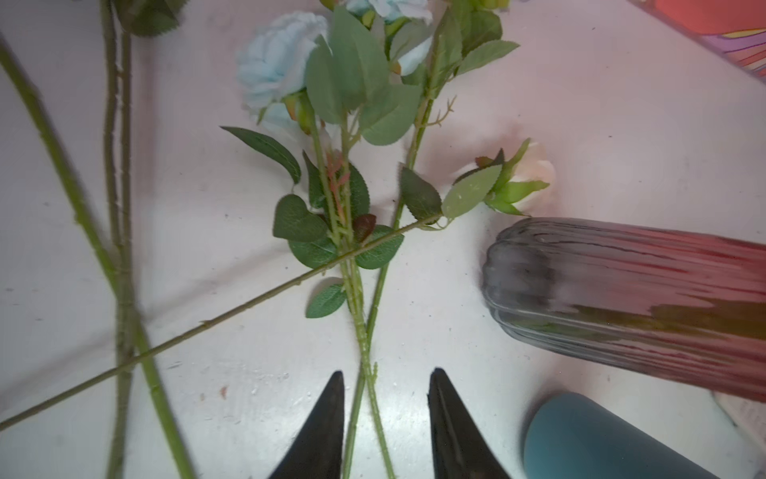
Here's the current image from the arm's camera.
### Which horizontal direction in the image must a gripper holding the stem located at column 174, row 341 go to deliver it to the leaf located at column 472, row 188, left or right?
Right.

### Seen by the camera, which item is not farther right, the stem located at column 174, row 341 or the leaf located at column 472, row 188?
The stem.

